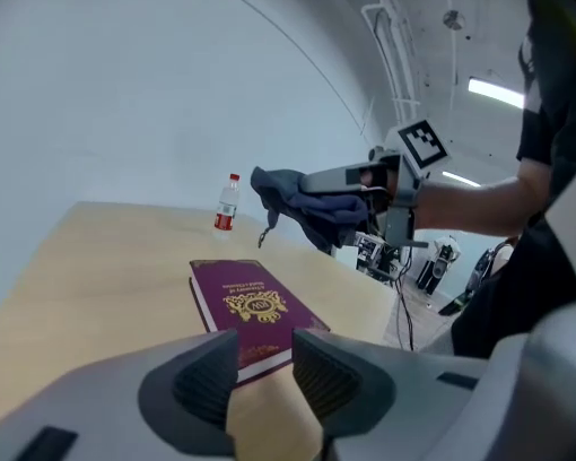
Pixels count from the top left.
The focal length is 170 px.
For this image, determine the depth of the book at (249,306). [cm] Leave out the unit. 22.3
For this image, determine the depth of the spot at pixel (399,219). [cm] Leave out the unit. 19.6
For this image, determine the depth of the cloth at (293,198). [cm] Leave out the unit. 22.3
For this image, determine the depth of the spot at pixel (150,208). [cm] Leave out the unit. 68.1
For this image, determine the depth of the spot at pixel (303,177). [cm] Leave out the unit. 22.4
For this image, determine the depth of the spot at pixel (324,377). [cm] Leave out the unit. 7.1
